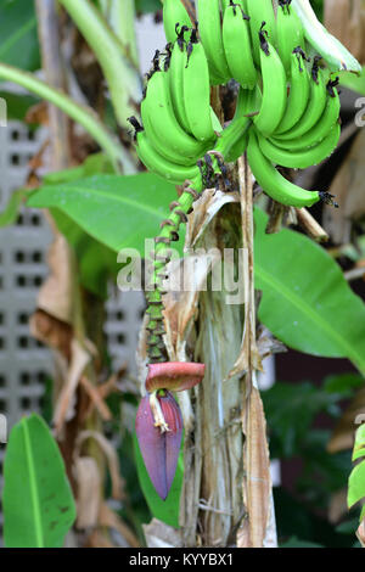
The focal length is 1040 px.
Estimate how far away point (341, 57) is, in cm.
137.0
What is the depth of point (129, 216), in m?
2.218
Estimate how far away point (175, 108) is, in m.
1.511
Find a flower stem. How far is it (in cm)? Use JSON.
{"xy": [161, 268], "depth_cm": 130.2}
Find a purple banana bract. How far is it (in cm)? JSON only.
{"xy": [163, 419], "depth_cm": 134.8}
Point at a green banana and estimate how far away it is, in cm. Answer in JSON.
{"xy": [197, 91], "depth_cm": 144.5}
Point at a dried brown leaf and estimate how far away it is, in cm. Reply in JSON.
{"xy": [256, 476], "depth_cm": 165.8}
